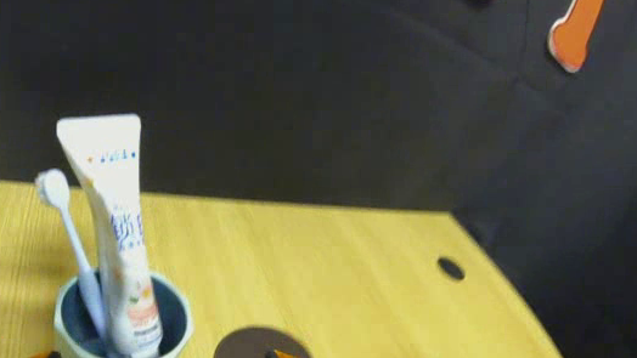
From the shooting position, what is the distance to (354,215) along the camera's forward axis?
615 millimetres

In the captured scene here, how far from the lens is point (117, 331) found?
0.174m

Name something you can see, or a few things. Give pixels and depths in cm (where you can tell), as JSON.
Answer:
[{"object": "toothbrush", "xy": [71, 233]}, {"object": "cup", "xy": [119, 353], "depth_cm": 18.0}]

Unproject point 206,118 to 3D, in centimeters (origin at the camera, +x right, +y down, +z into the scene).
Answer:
(-11.2, -7.1, 38.0)

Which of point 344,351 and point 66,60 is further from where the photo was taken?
point 344,351

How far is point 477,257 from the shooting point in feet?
2.287

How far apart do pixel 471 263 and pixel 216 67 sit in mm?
573

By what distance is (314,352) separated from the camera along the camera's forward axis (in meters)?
0.350

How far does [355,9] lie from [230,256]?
1.066ft

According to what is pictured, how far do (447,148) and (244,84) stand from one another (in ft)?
1.162

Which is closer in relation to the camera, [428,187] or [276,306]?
[276,306]

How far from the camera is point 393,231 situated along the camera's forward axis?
0.628 meters

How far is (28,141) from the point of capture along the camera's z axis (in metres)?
0.304

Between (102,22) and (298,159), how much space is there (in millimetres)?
288

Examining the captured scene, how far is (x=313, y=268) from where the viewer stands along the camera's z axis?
459 mm

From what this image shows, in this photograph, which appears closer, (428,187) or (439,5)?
(439,5)

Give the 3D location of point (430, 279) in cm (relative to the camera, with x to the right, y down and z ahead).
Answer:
(18.0, 16.2, 55.6)

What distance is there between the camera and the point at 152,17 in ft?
0.937
